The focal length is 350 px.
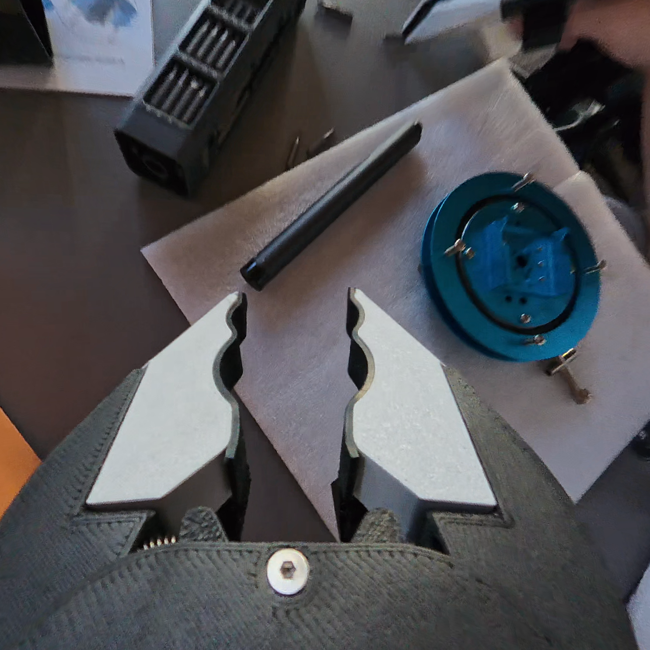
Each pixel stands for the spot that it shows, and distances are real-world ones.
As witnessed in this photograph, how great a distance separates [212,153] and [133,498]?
19.3 centimetres

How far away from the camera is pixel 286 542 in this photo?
187 millimetres

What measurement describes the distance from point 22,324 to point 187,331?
0.429 feet

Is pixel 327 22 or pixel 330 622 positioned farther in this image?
pixel 327 22

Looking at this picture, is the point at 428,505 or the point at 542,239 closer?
the point at 428,505

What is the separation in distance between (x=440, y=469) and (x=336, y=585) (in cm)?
3.0

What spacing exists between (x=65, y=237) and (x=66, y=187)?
0.030m

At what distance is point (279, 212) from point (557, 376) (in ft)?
0.709

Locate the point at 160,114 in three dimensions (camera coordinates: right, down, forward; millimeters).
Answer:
(-82, -105, 169)

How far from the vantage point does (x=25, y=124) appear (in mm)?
186

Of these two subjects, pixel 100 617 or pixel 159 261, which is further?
pixel 159 261

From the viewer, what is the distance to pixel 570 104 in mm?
603

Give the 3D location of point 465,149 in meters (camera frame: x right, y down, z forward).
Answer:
(0.101, -0.128, 0.267)

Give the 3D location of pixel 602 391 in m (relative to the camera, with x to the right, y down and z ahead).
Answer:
(0.192, 0.046, 0.261)

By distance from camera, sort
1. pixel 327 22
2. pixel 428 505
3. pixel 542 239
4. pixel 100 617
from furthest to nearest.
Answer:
pixel 327 22 > pixel 542 239 > pixel 428 505 > pixel 100 617

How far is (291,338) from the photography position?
0.206m

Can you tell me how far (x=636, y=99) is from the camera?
0.778 metres

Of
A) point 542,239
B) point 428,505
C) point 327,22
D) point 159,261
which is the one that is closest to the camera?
point 428,505

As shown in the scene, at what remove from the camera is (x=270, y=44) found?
0.710 feet

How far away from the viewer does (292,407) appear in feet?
0.654

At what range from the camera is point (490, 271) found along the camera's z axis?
0.723 ft

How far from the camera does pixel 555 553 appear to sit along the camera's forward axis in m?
0.058

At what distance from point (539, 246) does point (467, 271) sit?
5.6 centimetres
